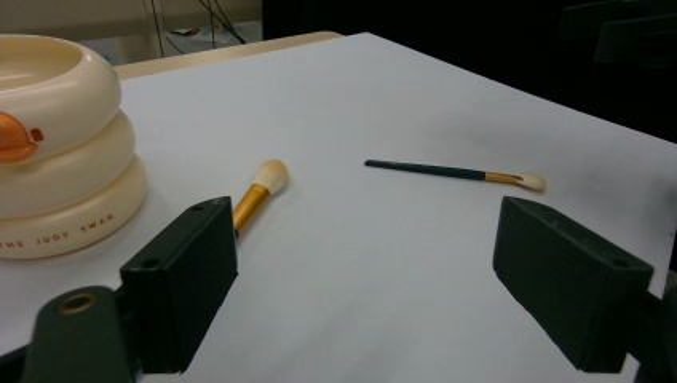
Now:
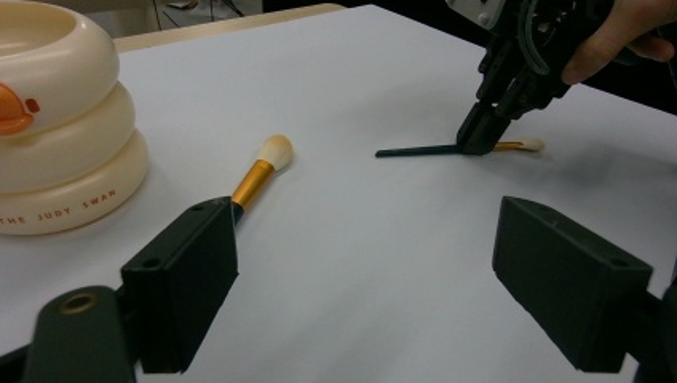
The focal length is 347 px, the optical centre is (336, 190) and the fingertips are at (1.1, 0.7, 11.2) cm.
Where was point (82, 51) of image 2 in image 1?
[86, 83]
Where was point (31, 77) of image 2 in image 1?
[37, 108]
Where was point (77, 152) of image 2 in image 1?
[77, 178]
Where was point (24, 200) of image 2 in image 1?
[24, 224]
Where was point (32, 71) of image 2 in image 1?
[38, 102]
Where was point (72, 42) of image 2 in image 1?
[78, 74]
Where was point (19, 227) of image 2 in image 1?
[18, 251]
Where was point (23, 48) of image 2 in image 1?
[28, 80]
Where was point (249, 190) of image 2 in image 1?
[245, 214]
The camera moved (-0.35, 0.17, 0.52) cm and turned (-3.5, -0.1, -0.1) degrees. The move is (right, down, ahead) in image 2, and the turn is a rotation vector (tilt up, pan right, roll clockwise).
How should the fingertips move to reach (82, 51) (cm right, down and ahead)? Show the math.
Same point in image 1: (86, 83)
Lens distortion: small
Corrected for the turn = (86, 83) rotated by (3.5, 0.1, 0.1) degrees = (82, 59)
Parallax in y = 59 − 51 = 8 px, too small to triangulate
Depth ≈ 16.5 cm
Right of the camera ≈ -12.3 cm
Down from the camera ≈ -6.7 cm
Offset = (right, down, depth) − fingertips = (-12.3, -6.7, 16.5) − (1.1, 0.7, 11.2) = (-13.4, -7.4, 5.3) cm
Between the fingers? no
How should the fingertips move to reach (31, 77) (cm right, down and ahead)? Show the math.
Same point in image 1: (37, 108)
Lens distortion: small
Corrected for the turn = (37, 108) rotated by (3.5, 0.1, 0.1) degrees = (33, 85)
Parallax in y = 85 − 77 = 8 px, too small to triangulate
Depth ≈ 14.5 cm
Right of the camera ≈ -12.9 cm
Down from the camera ≈ -4.8 cm
Offset = (right, down, depth) − fingertips = (-12.9, -4.8, 14.5) − (1.1, 0.7, 11.2) = (-14.0, -5.5, 3.3) cm
Between the fingers? no
